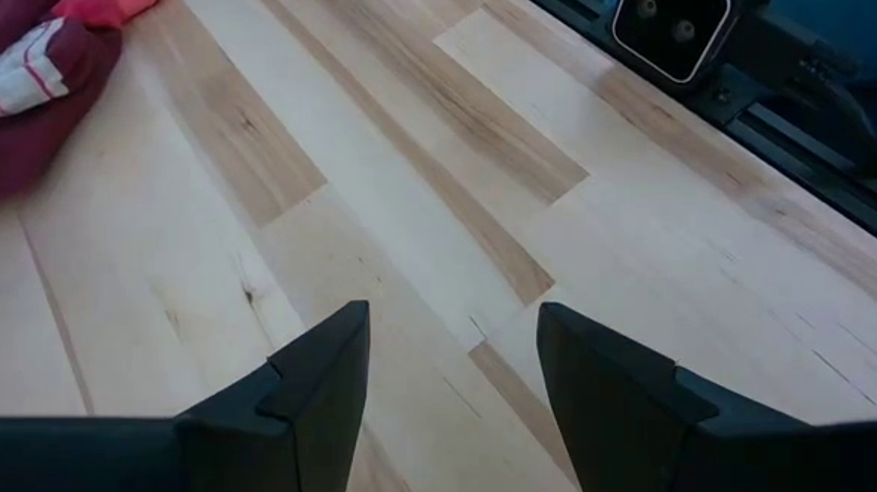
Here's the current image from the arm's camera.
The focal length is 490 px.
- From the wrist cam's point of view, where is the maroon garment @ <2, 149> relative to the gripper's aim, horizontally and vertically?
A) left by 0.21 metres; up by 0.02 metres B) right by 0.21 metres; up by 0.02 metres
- A
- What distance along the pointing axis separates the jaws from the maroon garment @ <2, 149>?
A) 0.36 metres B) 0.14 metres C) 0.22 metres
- B
